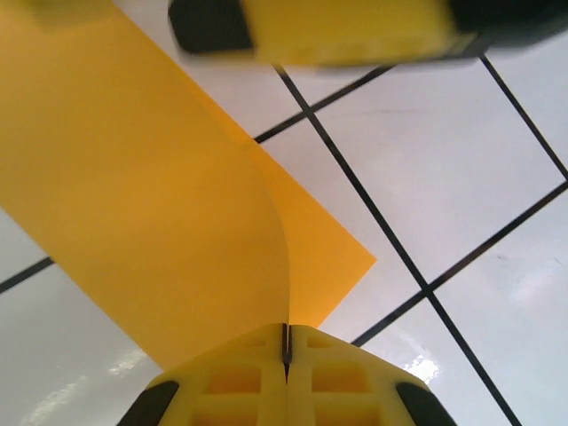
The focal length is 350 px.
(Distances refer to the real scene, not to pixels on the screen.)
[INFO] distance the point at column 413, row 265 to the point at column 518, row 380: 2.8 inches.
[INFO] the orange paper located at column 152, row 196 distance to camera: 5.9 inches.
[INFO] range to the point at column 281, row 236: 6.1 inches.
